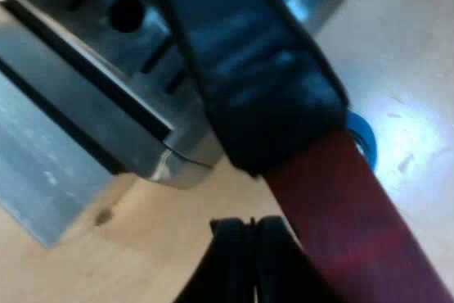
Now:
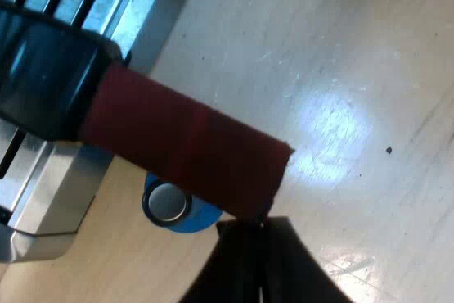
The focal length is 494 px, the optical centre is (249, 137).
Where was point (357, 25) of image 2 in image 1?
out of view
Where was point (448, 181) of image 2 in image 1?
out of view
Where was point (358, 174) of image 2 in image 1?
out of view
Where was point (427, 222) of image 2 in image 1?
out of view
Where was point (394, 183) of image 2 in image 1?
out of view
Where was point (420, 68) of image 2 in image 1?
out of view
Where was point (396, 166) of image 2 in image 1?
out of view
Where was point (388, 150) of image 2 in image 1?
out of view
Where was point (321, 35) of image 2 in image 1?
out of view
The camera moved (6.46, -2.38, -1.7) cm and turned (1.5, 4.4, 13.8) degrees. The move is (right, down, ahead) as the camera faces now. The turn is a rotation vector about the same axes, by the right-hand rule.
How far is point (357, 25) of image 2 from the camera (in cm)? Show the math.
In image 1: out of view, so can't triangulate
Depth ≈ 31.0 cm
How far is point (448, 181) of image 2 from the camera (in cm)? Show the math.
In image 1: out of view, so can't triangulate
Depth ≈ 30.5 cm
